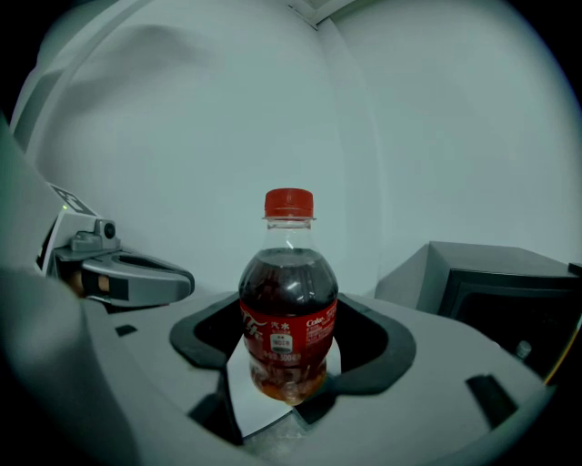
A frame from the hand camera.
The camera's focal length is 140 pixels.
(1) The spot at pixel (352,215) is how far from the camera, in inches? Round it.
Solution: About 21 in
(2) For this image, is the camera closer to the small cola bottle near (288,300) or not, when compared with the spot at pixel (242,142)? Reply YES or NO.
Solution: YES
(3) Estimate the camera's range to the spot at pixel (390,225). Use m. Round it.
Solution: About 0.46 m
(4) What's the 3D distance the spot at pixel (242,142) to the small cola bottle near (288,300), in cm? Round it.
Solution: About 32 cm
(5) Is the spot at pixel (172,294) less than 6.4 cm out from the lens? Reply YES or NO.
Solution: NO
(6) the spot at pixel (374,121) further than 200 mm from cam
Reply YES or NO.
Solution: YES
